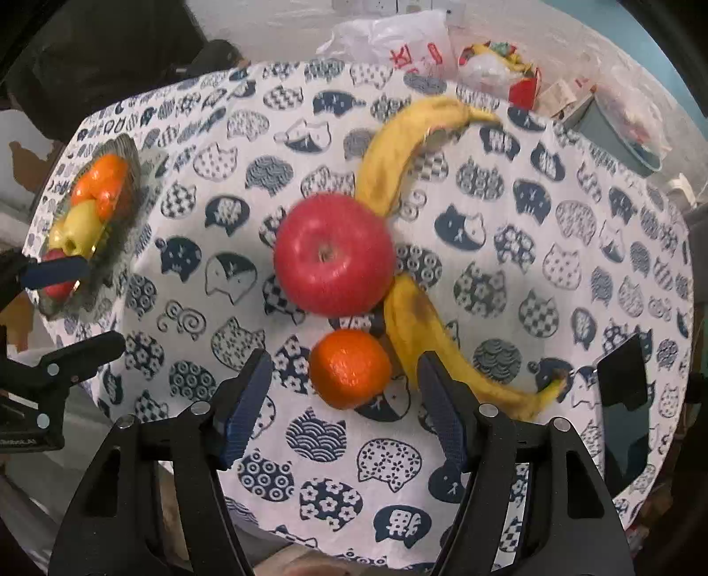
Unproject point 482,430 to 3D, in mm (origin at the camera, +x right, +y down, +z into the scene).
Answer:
(43, 44, 67)

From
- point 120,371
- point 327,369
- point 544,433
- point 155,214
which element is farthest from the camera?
point 155,214

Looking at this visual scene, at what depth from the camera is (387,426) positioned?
163 mm

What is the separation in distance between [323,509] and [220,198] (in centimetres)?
24.7

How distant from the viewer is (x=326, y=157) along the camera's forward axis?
207mm

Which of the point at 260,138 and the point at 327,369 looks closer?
the point at 327,369

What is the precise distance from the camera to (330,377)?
138 millimetres

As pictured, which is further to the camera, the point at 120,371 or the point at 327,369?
the point at 120,371

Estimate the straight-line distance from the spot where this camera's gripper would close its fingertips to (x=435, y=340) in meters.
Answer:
0.06

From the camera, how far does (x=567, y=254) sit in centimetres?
16.8

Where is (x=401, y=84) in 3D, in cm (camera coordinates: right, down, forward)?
(5.4, -18.6, 19.7)

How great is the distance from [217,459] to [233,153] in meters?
0.23

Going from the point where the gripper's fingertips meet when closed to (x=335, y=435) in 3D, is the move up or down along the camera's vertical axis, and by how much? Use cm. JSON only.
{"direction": "down", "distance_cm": 6.2}

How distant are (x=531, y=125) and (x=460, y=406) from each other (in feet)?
0.82

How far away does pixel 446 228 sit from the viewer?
19.1cm

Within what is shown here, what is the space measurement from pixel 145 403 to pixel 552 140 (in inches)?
16.80

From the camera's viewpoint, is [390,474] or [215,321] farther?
[215,321]

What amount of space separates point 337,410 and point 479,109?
0.868 ft

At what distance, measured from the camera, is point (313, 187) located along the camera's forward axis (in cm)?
20.2

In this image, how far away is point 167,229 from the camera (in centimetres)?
19.2

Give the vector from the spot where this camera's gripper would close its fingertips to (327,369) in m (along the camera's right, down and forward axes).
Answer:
(-0.009, 0.007, 0.011)

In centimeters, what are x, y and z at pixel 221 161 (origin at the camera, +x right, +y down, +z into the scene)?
(-10.7, -11.0, 20.5)

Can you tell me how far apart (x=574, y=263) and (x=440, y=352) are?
5.86 inches

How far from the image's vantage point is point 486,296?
17.8 centimetres

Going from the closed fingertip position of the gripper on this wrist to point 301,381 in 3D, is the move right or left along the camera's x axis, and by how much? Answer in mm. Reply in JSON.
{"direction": "left", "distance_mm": 29}

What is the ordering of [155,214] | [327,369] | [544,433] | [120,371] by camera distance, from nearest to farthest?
[544,433], [327,369], [120,371], [155,214]

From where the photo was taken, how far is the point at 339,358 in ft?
0.47
